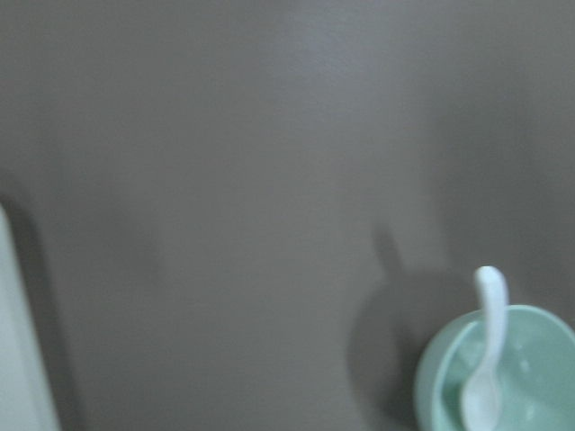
I'm wondering how far the spot at pixel x=534, y=349 is from the spot at pixel x=229, y=279. Use metres. Roughly is fine.
Answer: 0.23
From the camera's viewpoint, is the spot at pixel x=244, y=61 closer in than the spot at pixel x=478, y=176? (yes/no)
Answer: yes
Please determine whether the spot at pixel x=60, y=245 is closer to the camera than the spot at pixel x=534, y=349. (yes/no)
Answer: yes
